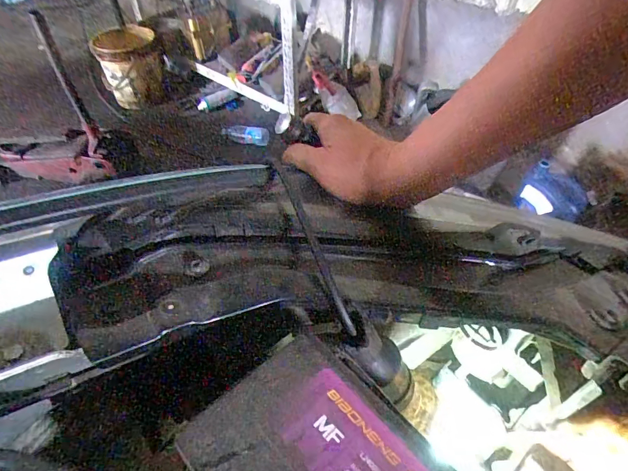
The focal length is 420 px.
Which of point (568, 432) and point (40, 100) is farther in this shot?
point (40, 100)

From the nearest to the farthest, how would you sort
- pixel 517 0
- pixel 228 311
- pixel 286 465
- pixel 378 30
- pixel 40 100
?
pixel 286 465 < pixel 228 311 < pixel 40 100 < pixel 517 0 < pixel 378 30

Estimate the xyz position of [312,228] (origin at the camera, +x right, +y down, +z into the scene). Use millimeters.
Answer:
(-1, -6, 332)

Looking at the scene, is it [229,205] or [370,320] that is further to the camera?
[229,205]

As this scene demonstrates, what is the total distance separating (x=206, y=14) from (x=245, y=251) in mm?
1653

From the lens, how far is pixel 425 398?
33.6 cm

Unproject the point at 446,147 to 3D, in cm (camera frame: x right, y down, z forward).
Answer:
(10.6, -7.0, 33.4)

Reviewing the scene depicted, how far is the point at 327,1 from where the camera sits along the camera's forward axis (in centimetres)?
173.2

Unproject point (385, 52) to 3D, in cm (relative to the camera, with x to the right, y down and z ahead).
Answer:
(37.4, -96.4, 218.8)

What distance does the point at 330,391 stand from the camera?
0.753 feet

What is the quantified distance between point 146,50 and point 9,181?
72.3cm

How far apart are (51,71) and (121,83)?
42.4 cm

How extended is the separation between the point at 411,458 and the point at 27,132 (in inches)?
64.86

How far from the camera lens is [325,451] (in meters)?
0.210

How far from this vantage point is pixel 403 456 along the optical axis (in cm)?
21.1

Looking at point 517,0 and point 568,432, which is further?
point 517,0

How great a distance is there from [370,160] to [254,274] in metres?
0.127

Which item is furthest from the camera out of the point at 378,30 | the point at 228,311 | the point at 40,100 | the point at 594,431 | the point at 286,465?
the point at 378,30

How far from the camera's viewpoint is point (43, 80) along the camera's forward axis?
132.3 centimetres

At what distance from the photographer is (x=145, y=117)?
1.798 metres

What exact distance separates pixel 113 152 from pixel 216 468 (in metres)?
1.517

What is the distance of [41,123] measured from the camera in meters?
1.402

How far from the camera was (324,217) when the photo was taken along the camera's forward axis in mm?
338
